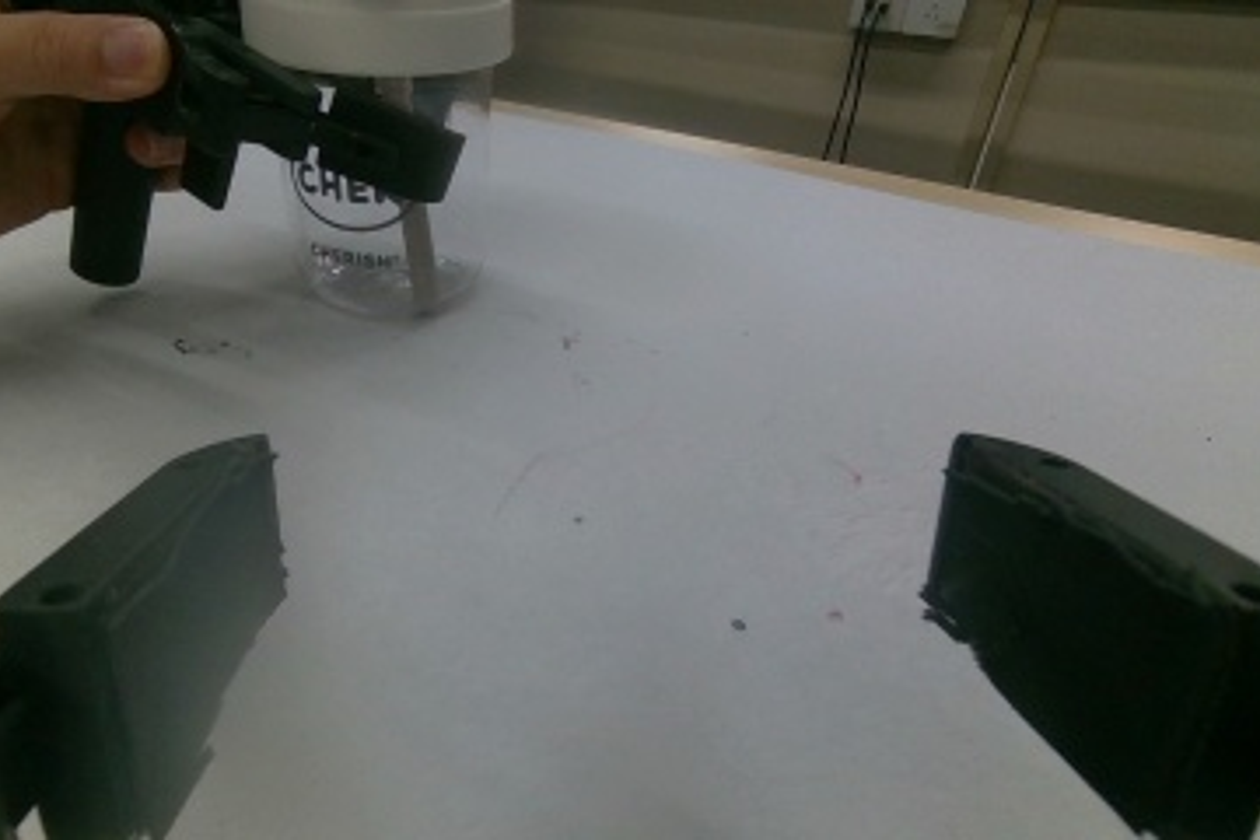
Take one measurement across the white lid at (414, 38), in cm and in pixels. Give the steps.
True span ≈ 7.9 cm
Edges: (246, 38), (512, 38)
Apparent span = 512 − 246 = 266 px
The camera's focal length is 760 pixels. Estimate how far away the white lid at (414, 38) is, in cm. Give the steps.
Distance = focal length × true span / apparent span = 760 × 7.9 / 266 = 22.6 cm
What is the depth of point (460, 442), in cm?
21.7
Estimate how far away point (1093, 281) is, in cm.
31.0
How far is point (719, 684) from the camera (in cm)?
15.4
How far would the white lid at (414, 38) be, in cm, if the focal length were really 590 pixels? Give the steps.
Distance = focal length × true span / apparent span = 590 × 7.9 / 266 = 17.5 cm
